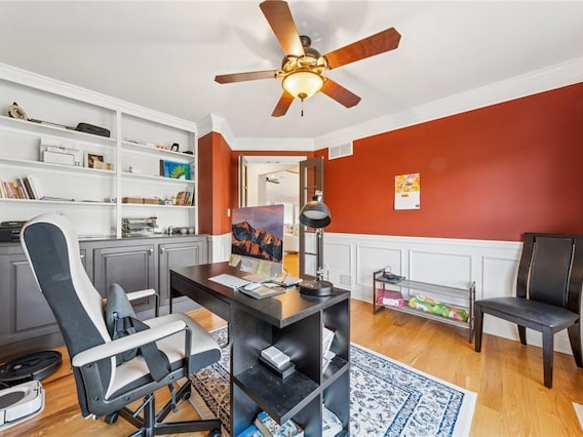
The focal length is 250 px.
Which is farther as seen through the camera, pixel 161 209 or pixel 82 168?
pixel 161 209

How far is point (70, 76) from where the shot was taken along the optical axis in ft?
7.32

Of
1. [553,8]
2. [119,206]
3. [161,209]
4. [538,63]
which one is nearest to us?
[553,8]

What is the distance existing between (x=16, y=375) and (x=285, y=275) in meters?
1.97

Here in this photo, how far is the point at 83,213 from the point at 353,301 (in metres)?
3.53

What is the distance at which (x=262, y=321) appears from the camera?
132 centimetres

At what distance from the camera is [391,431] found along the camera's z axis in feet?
4.57

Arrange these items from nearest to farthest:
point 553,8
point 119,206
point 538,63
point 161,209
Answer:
point 553,8
point 538,63
point 119,206
point 161,209

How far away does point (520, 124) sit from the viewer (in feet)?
8.01

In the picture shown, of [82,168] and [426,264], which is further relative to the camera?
[426,264]

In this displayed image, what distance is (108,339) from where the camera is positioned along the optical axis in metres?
0.96

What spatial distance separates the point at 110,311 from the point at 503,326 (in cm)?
328

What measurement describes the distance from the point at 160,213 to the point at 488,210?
3.85 metres

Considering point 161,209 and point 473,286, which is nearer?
point 473,286

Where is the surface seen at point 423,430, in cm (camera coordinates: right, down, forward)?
(73, 118, 141)

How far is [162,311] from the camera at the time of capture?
288 centimetres

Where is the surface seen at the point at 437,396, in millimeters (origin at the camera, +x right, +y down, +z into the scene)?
(948, 1163, 1662)

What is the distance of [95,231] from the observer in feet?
9.16

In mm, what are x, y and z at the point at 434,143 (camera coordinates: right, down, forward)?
(1648, -873, 2949)

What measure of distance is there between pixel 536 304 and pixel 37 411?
3.56m

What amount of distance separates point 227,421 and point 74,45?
9.29 feet

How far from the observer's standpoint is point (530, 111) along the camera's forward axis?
7.88ft

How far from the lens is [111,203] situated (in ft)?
8.83
